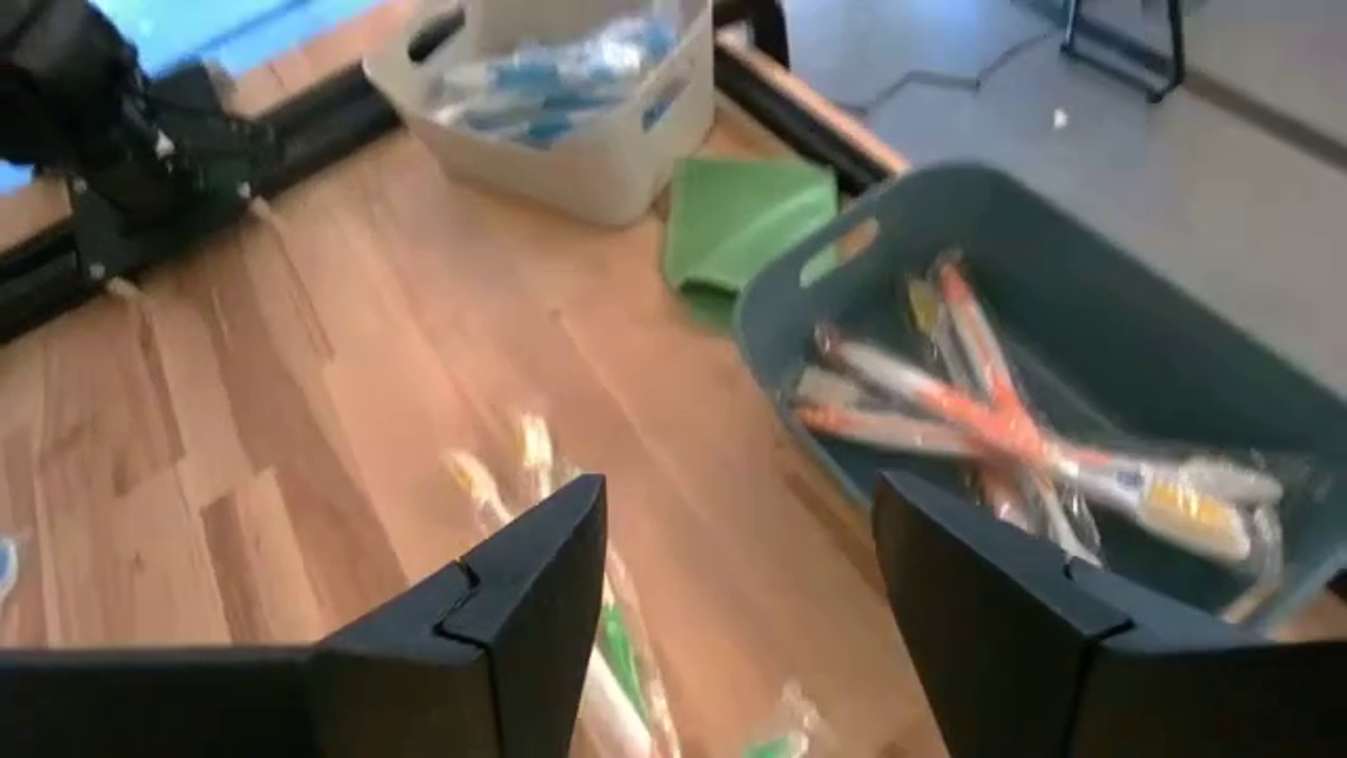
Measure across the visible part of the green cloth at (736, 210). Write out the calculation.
True span ≈ 10.3 cm
Edge pixels: (668, 282), (785, 160)
Span in pixels = √((785 − 668)² + (282 − 160)²) = 169 px
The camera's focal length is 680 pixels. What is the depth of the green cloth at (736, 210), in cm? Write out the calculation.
Distance = focal length × true span ÷ span in pixels = 680 × 10.3 ÷ 169 = 41.4 cm
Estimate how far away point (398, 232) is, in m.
0.455
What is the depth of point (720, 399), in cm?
35.2
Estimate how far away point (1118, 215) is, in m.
1.358
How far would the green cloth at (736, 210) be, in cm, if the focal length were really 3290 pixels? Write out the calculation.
Distance = focal length × true span ÷ span in pixels = 3290 × 10.3 ÷ 169 = 200.5 cm
